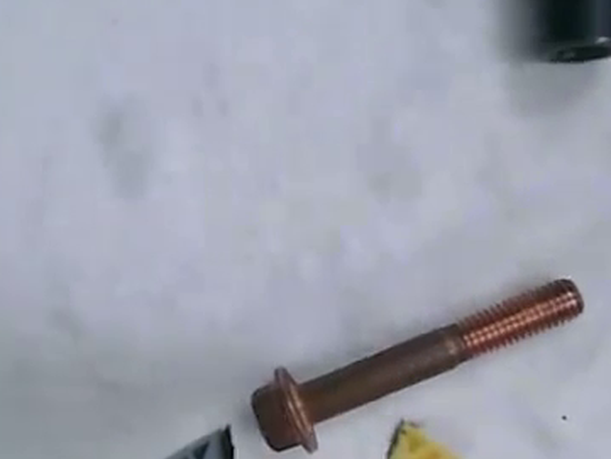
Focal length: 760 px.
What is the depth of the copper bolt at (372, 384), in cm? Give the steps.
Physical size ~ 6.9 cm
Edge pixels: (257, 422), (557, 325)
Apparent size = sqrt((557 - 257)**2 + (422 - 325)**2) = 315 px
Distance = focal length * physical size / apparent size = 760 * 6.9 / 315 = 16.6 cm
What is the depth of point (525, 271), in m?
0.167
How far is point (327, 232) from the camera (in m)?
0.172
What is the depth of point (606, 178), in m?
0.163
